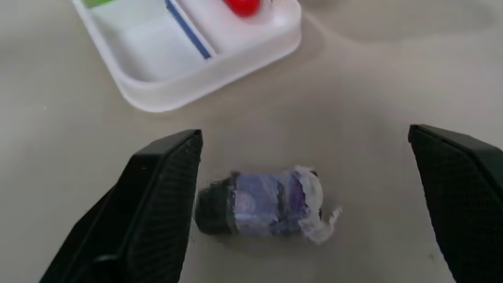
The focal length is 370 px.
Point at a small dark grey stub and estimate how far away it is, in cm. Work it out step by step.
Position in the image: (259, 202)
Edges: (266, 236), (271, 173)
Size in the image = sqrt((271 - 266)**2 + (236 - 173)**2) = 63 px
Real size ~ 1.9 cm
Distance from the camera = focal length * real size / size in the image = 370 * 1.9 / 63 = 11.2 cm
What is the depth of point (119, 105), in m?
0.15
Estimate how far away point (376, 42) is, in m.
0.17
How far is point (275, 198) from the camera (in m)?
0.11
